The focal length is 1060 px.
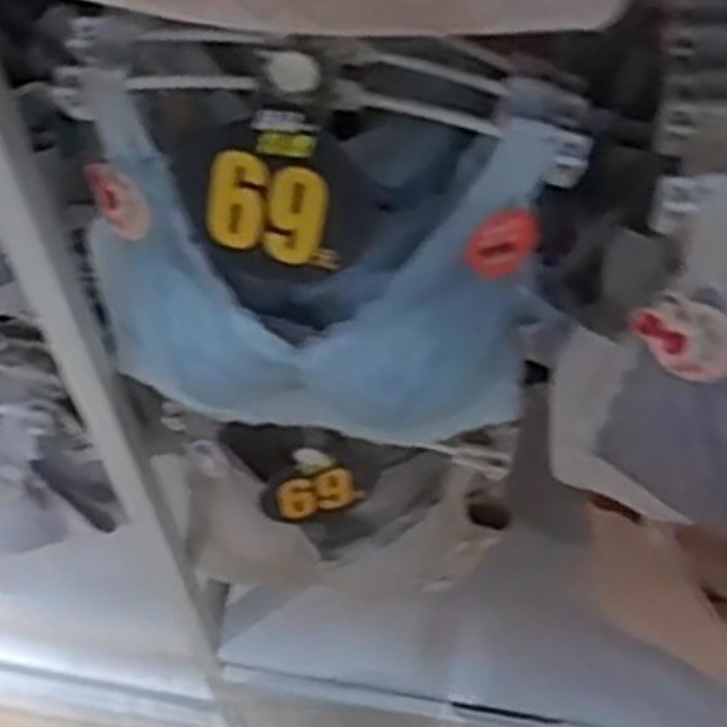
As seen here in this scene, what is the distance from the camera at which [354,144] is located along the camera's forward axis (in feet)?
2.17

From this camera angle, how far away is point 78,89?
540 mm

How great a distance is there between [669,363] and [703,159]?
10.0 centimetres

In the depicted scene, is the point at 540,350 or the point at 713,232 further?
the point at 540,350

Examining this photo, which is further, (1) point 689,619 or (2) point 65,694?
(2) point 65,694

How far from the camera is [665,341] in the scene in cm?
53.6

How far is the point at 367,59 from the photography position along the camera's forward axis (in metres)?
0.54

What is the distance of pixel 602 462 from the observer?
649mm

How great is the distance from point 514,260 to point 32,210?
0.26 m

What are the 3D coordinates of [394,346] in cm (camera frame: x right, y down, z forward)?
(1.6, -0.9, 57.3)

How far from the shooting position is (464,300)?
57.1 centimetres

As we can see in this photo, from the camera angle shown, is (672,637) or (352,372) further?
(672,637)

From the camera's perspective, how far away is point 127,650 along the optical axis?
1.37 meters

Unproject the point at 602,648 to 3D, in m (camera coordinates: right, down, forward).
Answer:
(0.244, 0.293, 1.118)

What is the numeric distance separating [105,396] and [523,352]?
0.28 m

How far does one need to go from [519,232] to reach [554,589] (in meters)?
0.65

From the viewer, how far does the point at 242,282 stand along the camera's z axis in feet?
2.08

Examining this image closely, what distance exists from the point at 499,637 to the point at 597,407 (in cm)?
58.0

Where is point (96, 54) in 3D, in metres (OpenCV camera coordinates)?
(-0.144, -0.166, 0.561)

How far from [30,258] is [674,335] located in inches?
13.64

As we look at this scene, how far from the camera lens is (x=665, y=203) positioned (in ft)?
1.58

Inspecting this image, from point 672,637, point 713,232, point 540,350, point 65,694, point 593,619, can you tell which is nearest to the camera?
point 713,232

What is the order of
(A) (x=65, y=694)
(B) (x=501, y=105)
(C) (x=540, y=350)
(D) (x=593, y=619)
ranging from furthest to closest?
(A) (x=65, y=694) → (D) (x=593, y=619) → (C) (x=540, y=350) → (B) (x=501, y=105)
